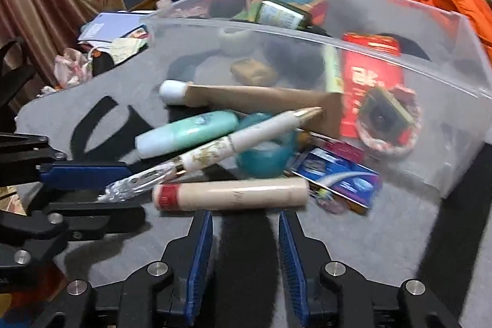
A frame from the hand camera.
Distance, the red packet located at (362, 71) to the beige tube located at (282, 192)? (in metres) 0.075
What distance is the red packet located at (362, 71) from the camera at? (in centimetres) 12.4
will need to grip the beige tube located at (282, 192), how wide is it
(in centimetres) 1.5
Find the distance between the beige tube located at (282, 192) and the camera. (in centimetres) 13.7
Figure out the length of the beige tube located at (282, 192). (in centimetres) 8.3
